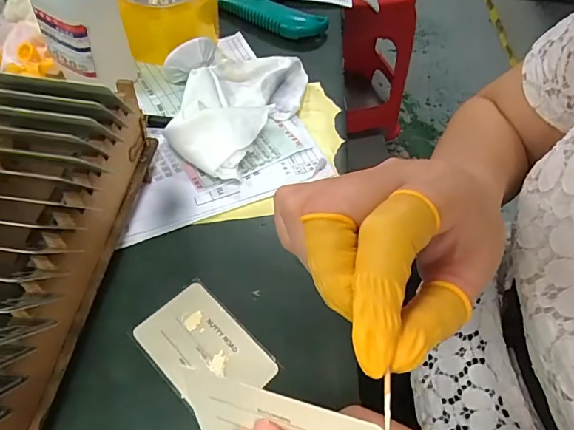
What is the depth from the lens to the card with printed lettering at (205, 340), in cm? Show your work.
Edge pixels: (180, 291), (261, 388)
True size across the view ≈ 8.1 cm
Size in pixels = √((261 − 180)² + (388 − 291)²) = 126 px
Focal length ≈ 440 px
Distance from the camera = focal length × true size ÷ size in pixels = 440 × 8.1 ÷ 126 = 28.3 cm
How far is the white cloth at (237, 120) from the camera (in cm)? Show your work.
Edge pixels: (164, 136), (300, 62)
True size across the view ≈ 14.1 cm
Size in pixels = √((300 − 164)² + (136 − 62)²) = 155 px
Distance from the camera = focal length × true size ÷ size in pixels = 440 × 14.1 ÷ 155 = 40.0 cm
